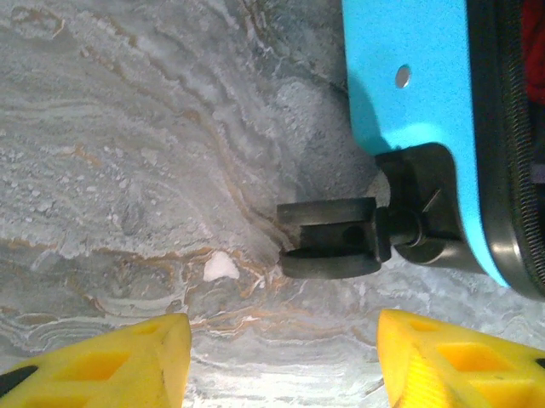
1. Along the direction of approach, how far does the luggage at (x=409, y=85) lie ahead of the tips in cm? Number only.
10.6
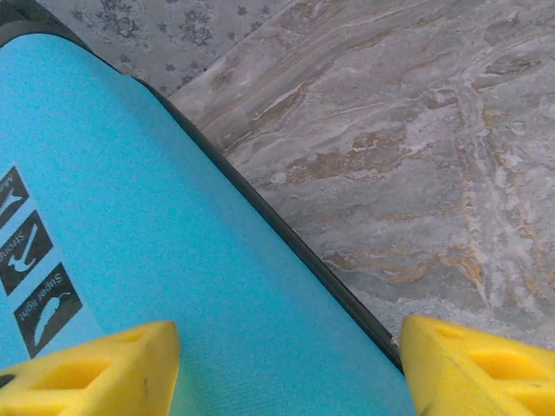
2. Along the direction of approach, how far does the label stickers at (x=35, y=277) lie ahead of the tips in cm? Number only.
3.6
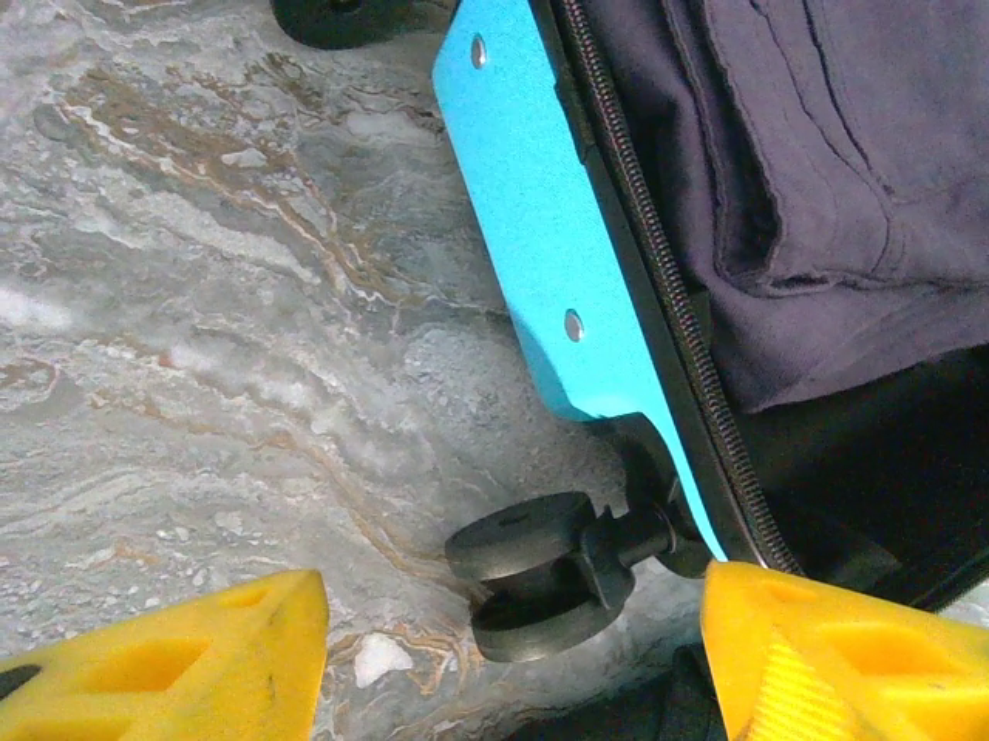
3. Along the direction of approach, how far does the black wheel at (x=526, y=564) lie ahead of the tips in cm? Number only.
8.2
